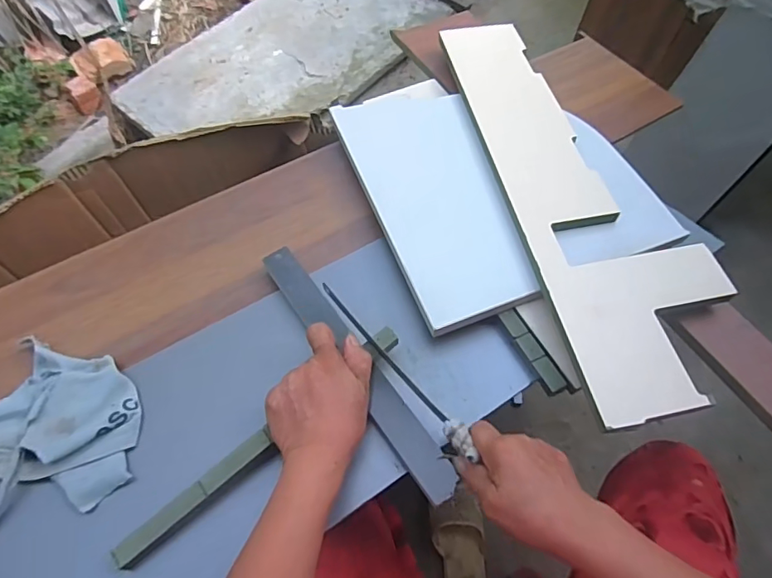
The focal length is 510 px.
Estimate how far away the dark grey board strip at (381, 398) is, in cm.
50.0
